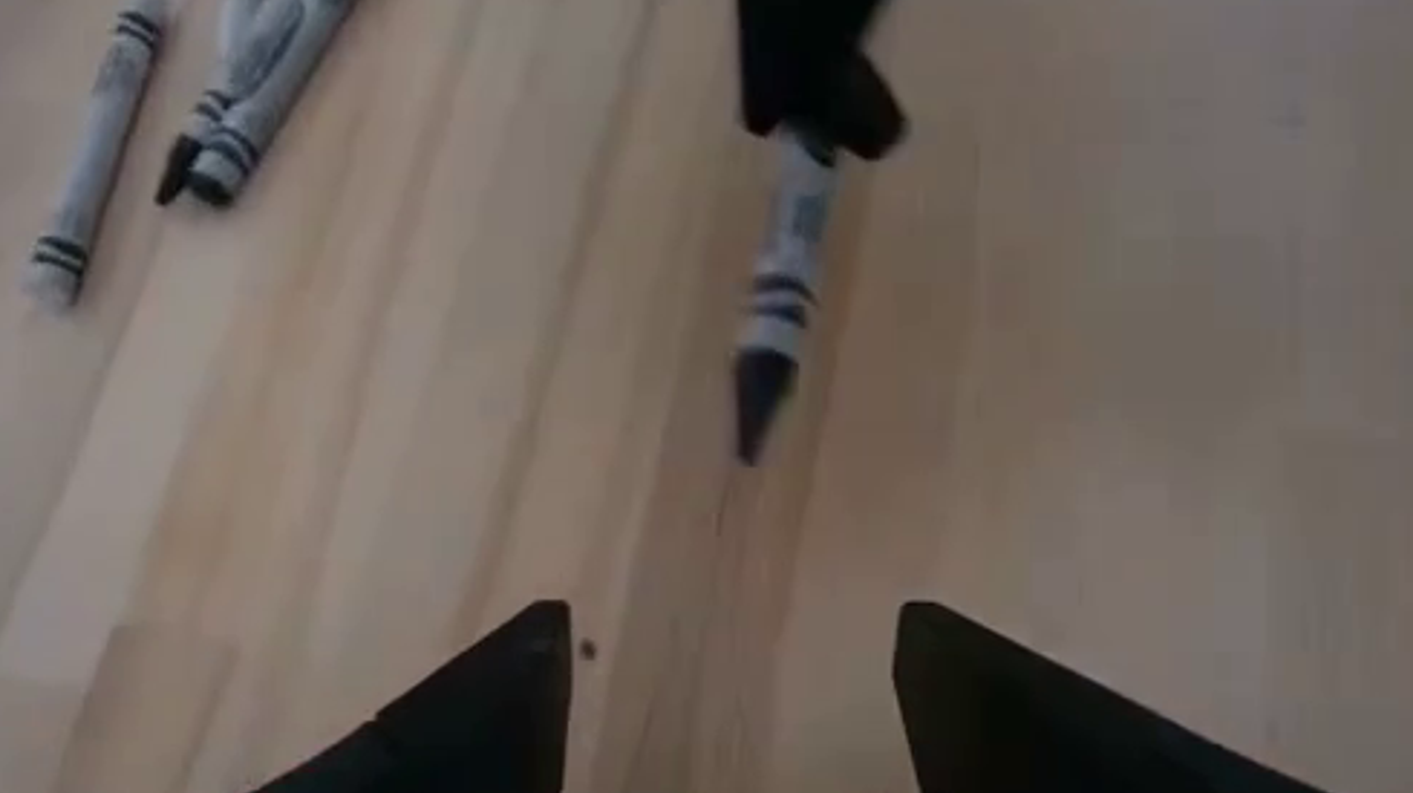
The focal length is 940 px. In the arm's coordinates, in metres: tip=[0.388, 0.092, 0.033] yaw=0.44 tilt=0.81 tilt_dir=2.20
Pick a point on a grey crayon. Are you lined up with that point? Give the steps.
Grey crayon: pixel (61, 249)
Spot straight below the gripper: (779, 709)
Error right in the picture ~ -0.140 m
Error up in the picture ~ 0.097 m
Picture right, in the arm's axes = (cos(yaw), sin(yaw)) = (cos(0.44), sin(0.44)) = (0.905, 0.426)
Picture up, in the arm's axes = (-sin(yaw), cos(yaw)) = (-0.426, 0.905)
Move = error right * picture right + error up * picture up = -0.140 * (0.905, 0.426) + 0.097 * (-0.426, 0.905) = (-0.168, 0.028) m
Goal = tip + move = (0.388, 0.092) + (-0.168, 0.028) = (0.220, 0.120) m
Distance to move = sqrt((-0.168)**2 + 0.028**2) = 0.170 m
Lined up (within 0.02 m)? 0.170 >= 0.02, so no
